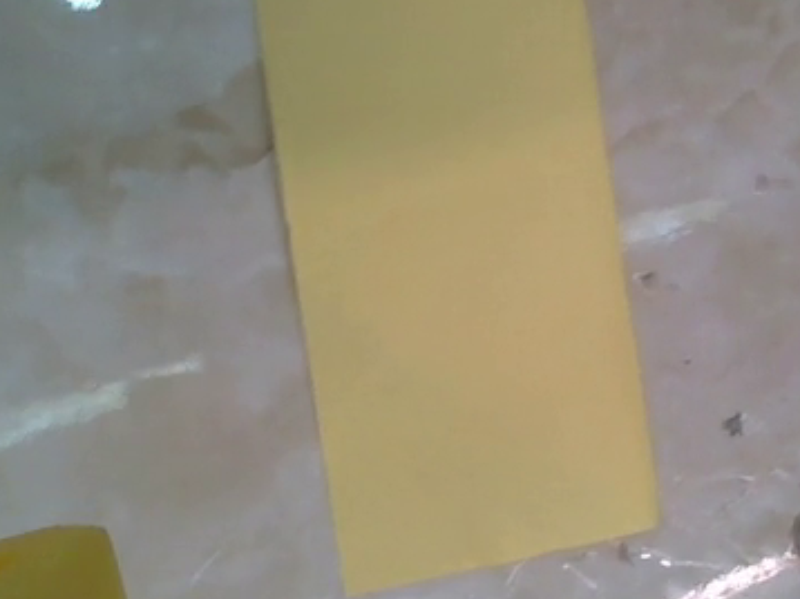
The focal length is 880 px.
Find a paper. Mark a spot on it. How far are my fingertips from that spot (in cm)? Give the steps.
Where the fingertips would meet: at (518, 576), depth ≈ 9.4 cm
Paper: at (432, 97), depth ≈ 25.7 cm
Forward = object depth − fingertip depth = 25.7 − 9.4 = 16.3 cm
Right of the fingertips ≈ -2.4 cm
Down from the fingertips ≈ -8.0 cm
Distance = √(forward² + right² + down²) = √(16.3² + (-2.4)² + (-8.0)²) = 18.3 cm
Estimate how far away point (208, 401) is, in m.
0.234
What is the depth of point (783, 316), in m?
0.287
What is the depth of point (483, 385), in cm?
25.6
